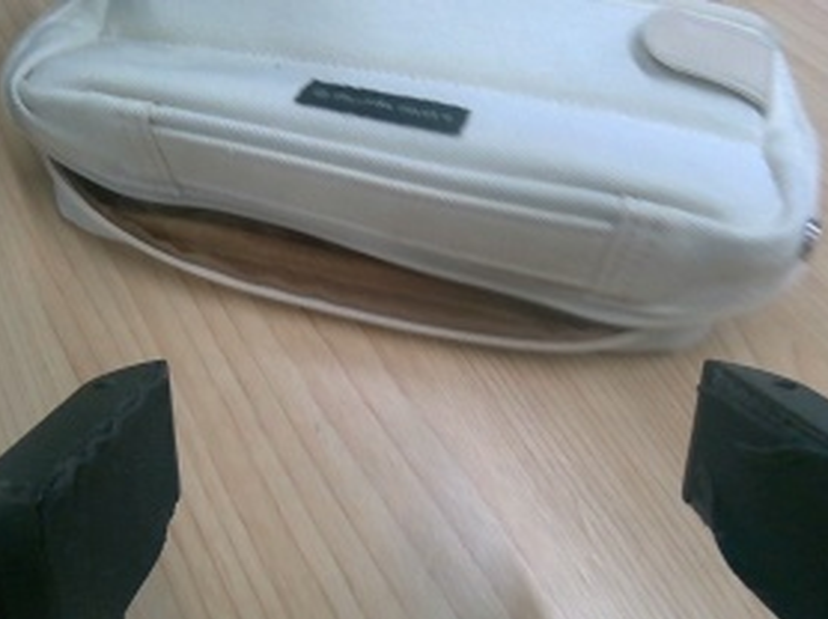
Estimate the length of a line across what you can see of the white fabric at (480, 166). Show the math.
Physical size ≈ 19.9 cm
Edges: (69, 166), (817, 166)
Apparent size = 817 - 69 = 748 px
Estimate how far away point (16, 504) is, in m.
0.062
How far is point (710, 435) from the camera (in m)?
0.092
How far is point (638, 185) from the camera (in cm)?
14.5
